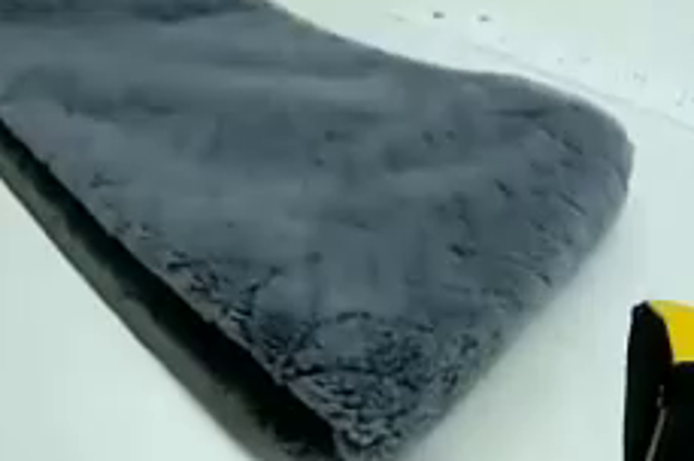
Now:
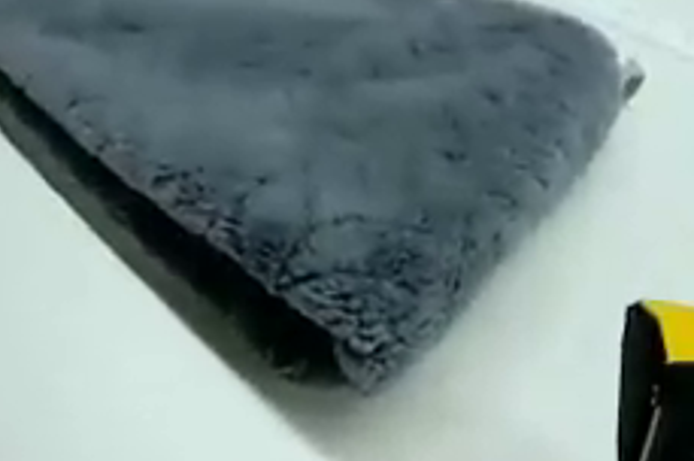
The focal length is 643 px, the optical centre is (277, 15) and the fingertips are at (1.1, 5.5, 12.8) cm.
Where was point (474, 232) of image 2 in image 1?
[476, 331]
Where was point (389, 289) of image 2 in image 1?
[389, 386]
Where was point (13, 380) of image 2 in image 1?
[28, 443]
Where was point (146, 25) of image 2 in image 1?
[170, 107]
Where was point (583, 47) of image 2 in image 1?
[596, 133]
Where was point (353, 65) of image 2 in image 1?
[369, 153]
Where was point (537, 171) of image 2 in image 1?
[542, 269]
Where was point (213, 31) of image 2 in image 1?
[235, 116]
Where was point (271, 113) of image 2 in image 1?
[287, 203]
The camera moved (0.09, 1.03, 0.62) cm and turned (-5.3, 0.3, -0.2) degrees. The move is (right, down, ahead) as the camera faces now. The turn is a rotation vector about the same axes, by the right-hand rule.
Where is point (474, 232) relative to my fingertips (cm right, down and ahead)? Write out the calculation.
In image 1: (476, 331)
Lens distortion: too large to triangulate
Estimated depth ≈ 15.6 cm
Right of the camera ≈ 5.1 cm
Down from the camera ≈ 5.7 cm
From the fingertips = (right, down, depth) - fingertips = (5.1, 5.7, 15.6) - (1.1, 5.5, 12.8) = (4.0, 0.2, 2.8) cm
Between the fingers? no
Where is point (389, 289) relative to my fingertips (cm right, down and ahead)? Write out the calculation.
In image 1: (389, 386)
Lens distortion: too large to triangulate
Estimated depth ≈ 13.6 cm
Right of the camera ≈ 2.6 cm
Down from the camera ≈ 6.3 cm
From the fingertips = (right, down, depth) - fingertips = (2.6, 6.3, 13.6) - (1.1, 5.5, 12.8) = (1.5, 0.8, 0.8) cm
Between the fingers? maybe
